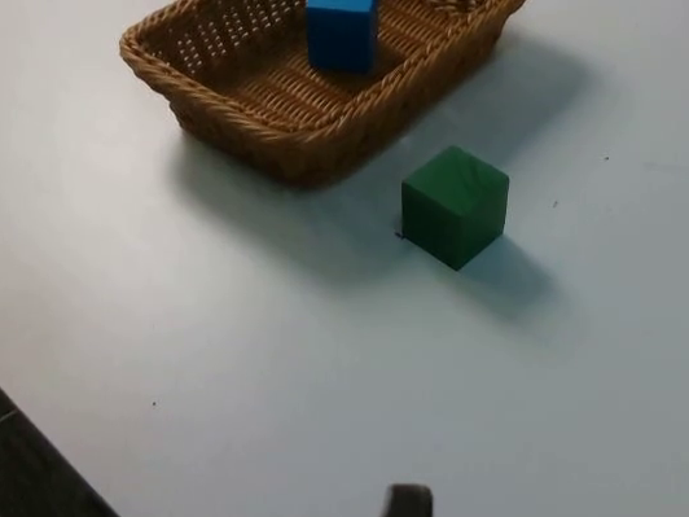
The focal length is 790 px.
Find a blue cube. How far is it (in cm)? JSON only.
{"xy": [341, 21], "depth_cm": 60.0}
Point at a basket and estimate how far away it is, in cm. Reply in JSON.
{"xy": [225, 57], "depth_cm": 63.3}
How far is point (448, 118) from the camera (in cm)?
61.7
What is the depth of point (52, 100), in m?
0.631
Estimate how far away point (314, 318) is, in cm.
49.3
